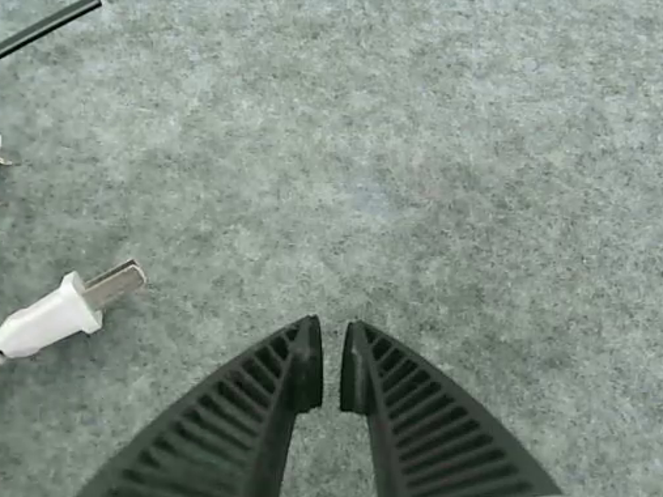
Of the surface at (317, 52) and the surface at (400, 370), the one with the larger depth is the surface at (317, 52).
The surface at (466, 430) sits 9.8 centimeters from the camera.
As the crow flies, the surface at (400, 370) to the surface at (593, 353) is 9.7 centimeters.
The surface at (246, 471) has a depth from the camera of 8.9 centimeters.
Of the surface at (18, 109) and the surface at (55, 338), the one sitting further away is the surface at (18, 109).
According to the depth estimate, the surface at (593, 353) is 18.3 centimeters from the camera.
